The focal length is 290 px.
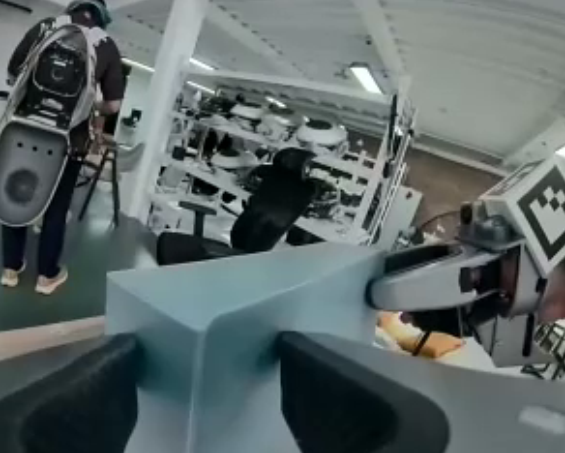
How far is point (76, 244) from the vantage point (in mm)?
1837

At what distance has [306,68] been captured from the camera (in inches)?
184.18

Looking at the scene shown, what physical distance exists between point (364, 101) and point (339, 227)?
0.823m

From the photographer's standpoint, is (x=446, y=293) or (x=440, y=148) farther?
(x=440, y=148)

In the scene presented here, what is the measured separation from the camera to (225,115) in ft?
7.247

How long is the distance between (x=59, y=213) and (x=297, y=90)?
1.735 meters

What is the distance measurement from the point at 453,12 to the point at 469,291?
2.866 metres

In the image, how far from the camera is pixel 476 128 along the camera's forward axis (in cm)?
483.5

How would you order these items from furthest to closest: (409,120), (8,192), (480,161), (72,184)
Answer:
1. (480,161)
2. (409,120)
3. (72,184)
4. (8,192)

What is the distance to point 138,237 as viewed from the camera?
238.9 cm

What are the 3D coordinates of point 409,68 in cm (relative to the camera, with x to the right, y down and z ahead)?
(172.7, -197.8, 347.6)

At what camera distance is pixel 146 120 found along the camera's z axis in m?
2.477

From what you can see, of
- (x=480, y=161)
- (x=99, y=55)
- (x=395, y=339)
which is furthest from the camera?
(x=480, y=161)

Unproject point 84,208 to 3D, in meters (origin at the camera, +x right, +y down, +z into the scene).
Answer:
(-1.705, -0.131, 2.154)

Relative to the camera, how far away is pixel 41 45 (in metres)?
0.776

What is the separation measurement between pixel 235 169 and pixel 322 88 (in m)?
0.977

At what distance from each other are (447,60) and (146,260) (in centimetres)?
369.3

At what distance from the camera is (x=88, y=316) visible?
130.6 cm

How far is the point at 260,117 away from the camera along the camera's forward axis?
212.5 centimetres

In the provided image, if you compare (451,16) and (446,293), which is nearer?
(446,293)

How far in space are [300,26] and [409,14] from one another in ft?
4.514

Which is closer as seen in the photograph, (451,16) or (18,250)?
(18,250)

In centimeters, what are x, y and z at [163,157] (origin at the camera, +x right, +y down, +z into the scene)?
(-111.1, -64.7, 254.1)
